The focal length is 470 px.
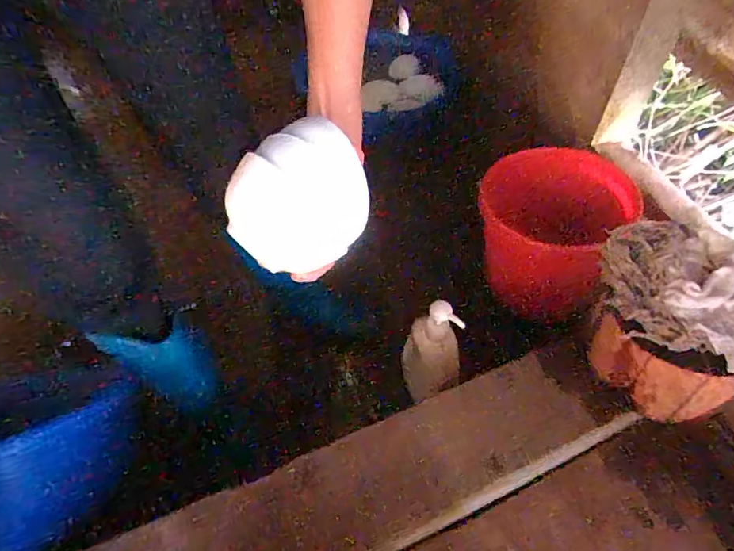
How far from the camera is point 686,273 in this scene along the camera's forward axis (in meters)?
0.460

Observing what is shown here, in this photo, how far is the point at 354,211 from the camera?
39.0cm

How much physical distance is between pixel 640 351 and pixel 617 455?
0.143 meters

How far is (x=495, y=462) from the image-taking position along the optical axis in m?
0.617

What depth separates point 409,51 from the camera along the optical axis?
69.5cm

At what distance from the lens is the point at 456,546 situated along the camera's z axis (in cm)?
60.1

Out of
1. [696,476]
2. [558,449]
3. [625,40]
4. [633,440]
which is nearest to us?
[696,476]

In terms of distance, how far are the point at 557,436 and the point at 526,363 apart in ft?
0.324

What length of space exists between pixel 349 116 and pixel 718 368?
0.431m

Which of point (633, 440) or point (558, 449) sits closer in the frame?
point (633, 440)

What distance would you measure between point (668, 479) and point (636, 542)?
0.097 metres

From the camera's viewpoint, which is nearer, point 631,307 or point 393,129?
point 631,307

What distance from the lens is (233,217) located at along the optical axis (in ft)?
1.306

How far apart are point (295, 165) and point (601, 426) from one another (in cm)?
44.8

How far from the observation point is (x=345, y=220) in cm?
39.2

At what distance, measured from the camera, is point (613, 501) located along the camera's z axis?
20.74 inches

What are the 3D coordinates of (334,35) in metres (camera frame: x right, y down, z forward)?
(-0.028, -0.214, 0.433)

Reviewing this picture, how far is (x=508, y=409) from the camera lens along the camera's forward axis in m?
0.620

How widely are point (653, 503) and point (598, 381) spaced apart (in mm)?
150

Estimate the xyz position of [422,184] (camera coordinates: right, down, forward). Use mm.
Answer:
(86, -142, 733)

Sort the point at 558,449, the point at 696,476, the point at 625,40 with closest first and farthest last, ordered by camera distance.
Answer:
the point at 696,476, the point at 558,449, the point at 625,40

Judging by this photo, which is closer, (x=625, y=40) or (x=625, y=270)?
(x=625, y=270)

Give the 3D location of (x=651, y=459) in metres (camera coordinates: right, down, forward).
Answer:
(0.319, 0.207, 0.487)
